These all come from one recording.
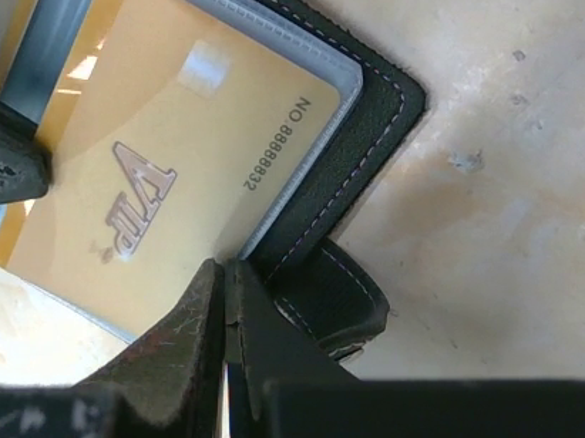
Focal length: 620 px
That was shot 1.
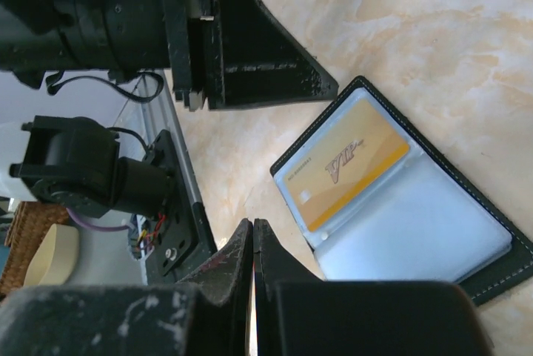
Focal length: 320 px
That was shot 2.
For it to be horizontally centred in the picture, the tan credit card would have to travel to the left.
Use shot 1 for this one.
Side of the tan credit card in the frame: left.
